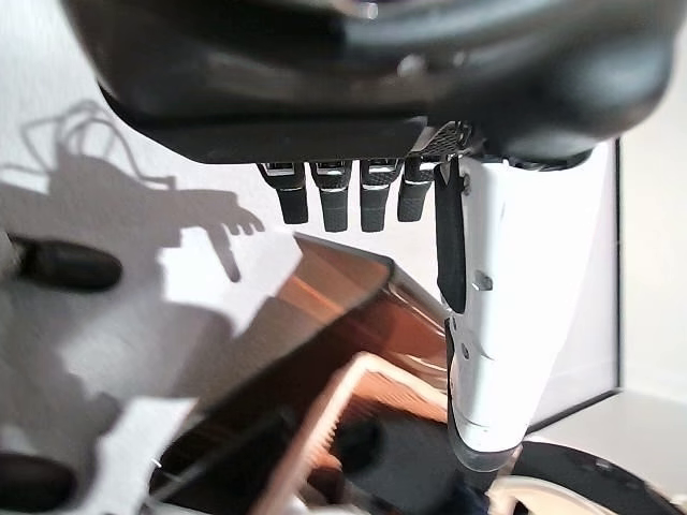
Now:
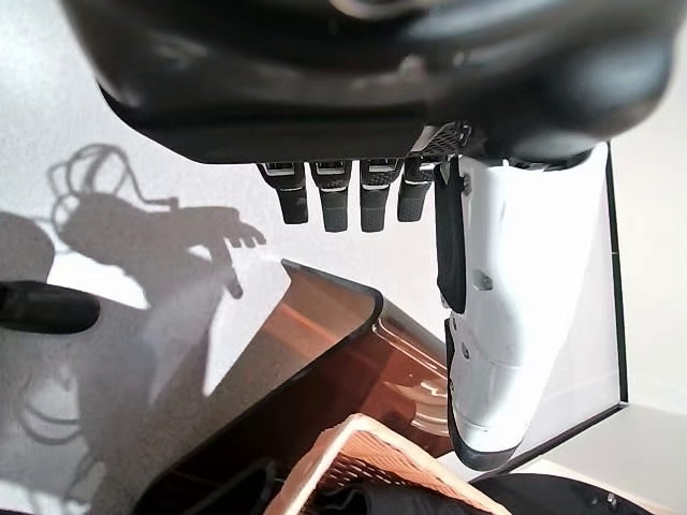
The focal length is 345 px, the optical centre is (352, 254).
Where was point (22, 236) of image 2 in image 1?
[52, 199]
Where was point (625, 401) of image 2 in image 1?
[619, 387]
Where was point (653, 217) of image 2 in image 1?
[657, 207]
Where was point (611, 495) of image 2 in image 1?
[601, 460]
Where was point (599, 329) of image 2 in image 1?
[598, 317]
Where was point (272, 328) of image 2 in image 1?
[283, 298]
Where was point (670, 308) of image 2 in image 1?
[669, 298]
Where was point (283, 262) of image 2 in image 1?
[295, 235]
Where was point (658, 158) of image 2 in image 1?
[666, 149]
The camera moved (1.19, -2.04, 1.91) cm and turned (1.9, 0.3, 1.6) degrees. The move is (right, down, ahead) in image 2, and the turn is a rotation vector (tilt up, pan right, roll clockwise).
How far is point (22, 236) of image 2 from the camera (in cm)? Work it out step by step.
In image 1: (52, 199)
Lens distortion: small
Without the rotation = (52, 199) rotated by (-1.9, -0.3, -1.6) degrees = (49, 219)
Disparity in x = 49 − 22 = 27 px
Pixels from centre = 49 − 352 = -303 px
Depth = (focal length × move right − pixels from centre × move ahead) / disparity = (345 × 1.19 − (-303) × 1.91) / 27 = (410.55 − (-578.73)) / 27 = 989.28 / 27 = 36.6 cm
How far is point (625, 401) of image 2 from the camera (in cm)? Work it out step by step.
In image 1: (619, 387)
Lens distortion: small
Without the rotation = (619, 387) rotated by (-1.9, -0.3, -1.6) degrees = (623, 392)
Disparity in y = 392 − 401 = -9 px, too small to triangulate
Estimated depth ≈ 113.6 cm
